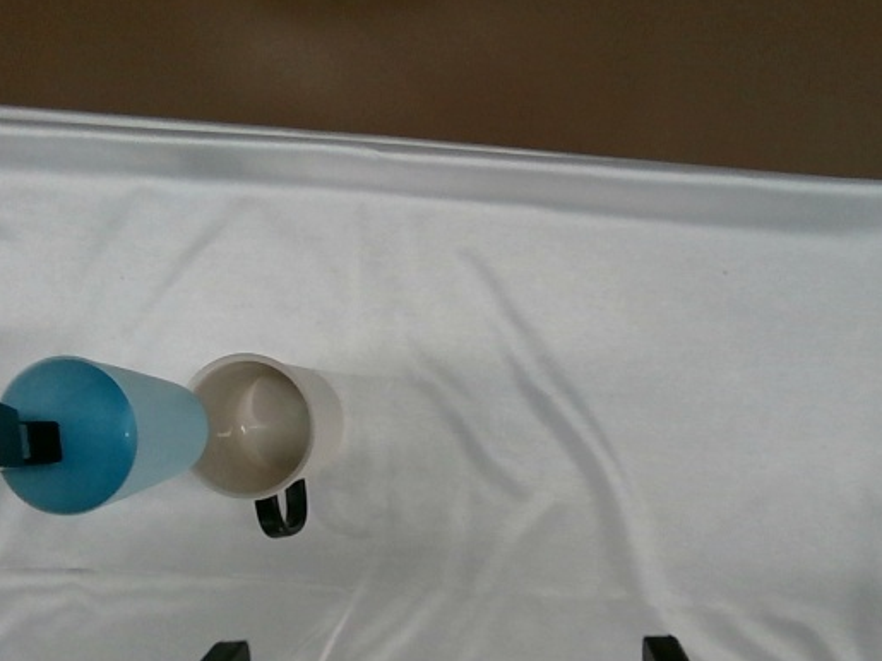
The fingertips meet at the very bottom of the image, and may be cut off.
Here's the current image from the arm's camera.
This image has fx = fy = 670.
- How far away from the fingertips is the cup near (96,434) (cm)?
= 23.2
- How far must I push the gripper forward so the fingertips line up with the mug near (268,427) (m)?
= 0.347
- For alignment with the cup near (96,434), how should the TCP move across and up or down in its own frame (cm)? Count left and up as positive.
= (+17.4, +3.0)
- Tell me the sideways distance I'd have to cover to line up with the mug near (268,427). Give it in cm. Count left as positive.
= +15.9
